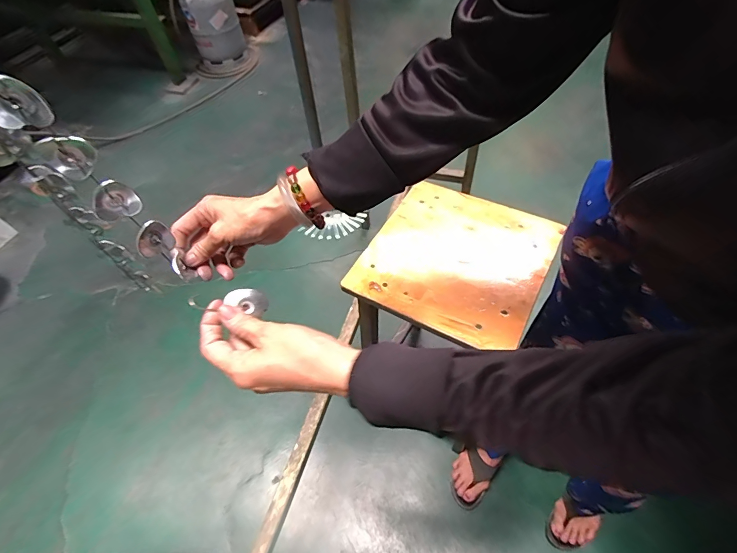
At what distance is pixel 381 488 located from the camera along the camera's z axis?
102.5 cm

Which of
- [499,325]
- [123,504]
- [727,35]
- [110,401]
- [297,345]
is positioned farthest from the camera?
[110,401]

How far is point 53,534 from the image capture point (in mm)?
1038

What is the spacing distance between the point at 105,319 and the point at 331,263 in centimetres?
82.1

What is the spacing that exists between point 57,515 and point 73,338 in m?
0.532

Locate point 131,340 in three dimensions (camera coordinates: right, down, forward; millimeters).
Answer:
(-805, 216, 1295)

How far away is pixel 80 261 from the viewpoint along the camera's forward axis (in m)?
1.551

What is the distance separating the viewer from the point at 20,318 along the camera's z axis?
1.384 m

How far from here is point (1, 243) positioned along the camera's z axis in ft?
5.297

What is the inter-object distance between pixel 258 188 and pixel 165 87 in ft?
3.861

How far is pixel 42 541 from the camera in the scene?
3.375 feet

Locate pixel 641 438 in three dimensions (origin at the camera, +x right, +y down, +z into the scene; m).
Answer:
(0.146, 0.086, 0.203)

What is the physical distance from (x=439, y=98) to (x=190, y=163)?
184.2 cm

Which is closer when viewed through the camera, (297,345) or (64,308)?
(297,345)

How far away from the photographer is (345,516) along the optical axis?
990 millimetres

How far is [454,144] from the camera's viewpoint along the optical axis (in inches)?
13.52

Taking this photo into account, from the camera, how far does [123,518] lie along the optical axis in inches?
39.64

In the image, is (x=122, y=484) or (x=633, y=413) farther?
(x=122, y=484)

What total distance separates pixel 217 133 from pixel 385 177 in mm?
1941

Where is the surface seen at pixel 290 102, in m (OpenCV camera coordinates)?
(-0.439, -0.972, 2.132)

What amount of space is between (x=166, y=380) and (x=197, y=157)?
3.831ft

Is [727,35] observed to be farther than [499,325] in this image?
No

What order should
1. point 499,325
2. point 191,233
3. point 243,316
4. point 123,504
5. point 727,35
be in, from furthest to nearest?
point 123,504 → point 499,325 → point 191,233 → point 243,316 → point 727,35
